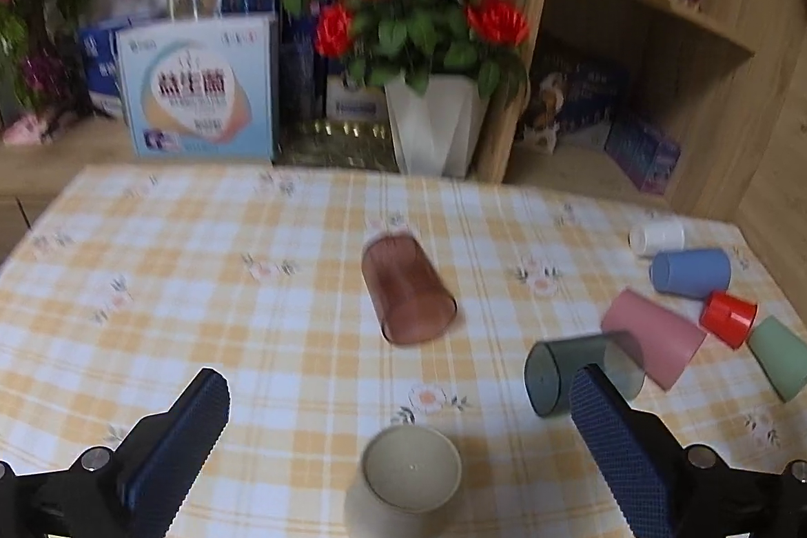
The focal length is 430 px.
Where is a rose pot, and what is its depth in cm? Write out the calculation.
Location: (435, 130)
Edge pixels: (391, 126), (480, 126)
Size in the image = 480 - 391 = 89 px
Physical size ≈ 13.3 cm
Depth = focal length * physical size / size in the image = 430 * 13.3 / 89 = 64.3 cm
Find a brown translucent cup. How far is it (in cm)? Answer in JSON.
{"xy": [413, 304], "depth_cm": 35.2}
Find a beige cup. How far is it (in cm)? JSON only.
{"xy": [405, 487], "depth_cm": 18.8}
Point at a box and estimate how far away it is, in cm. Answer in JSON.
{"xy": [198, 86], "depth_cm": 59.6}
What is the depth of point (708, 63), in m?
0.581
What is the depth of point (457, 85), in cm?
53.1
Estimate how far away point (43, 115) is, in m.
0.727
